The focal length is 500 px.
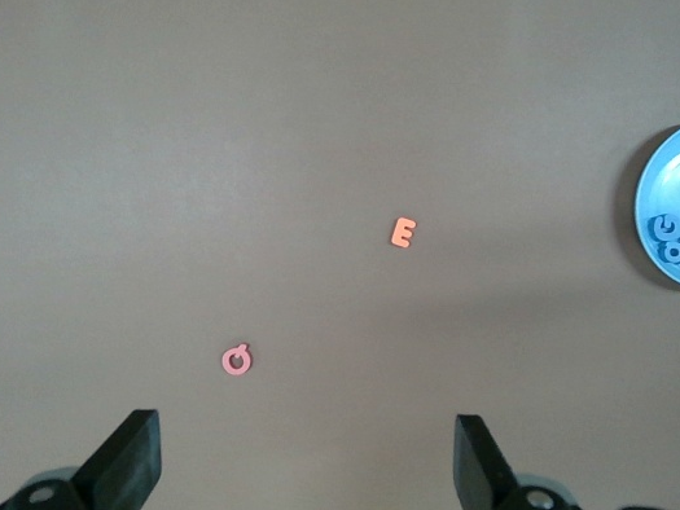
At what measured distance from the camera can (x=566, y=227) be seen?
58.4cm

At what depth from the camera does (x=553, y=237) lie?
0.585 metres

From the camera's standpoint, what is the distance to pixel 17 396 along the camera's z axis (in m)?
0.595

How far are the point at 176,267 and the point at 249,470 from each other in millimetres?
260

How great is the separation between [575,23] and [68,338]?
691 mm

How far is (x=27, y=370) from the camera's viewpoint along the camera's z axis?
1.943 feet

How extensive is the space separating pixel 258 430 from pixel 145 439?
19.28 inches

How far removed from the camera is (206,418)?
60.0 cm

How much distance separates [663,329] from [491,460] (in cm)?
59.1

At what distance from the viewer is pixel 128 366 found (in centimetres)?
59.3

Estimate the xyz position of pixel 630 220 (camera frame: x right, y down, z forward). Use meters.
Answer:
(0.340, -0.040, 0.584)

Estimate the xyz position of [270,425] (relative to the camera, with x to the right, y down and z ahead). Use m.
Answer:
(-0.083, 0.203, 0.601)

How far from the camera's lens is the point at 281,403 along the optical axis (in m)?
0.599

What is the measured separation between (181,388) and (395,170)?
36.0 cm

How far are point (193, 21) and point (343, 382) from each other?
44.9 cm

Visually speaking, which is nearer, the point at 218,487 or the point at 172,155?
the point at 172,155

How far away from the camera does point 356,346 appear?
59.3 cm

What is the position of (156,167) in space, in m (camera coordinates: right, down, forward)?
(-0.210, -0.100, 0.572)

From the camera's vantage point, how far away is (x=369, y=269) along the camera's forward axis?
0.585 m
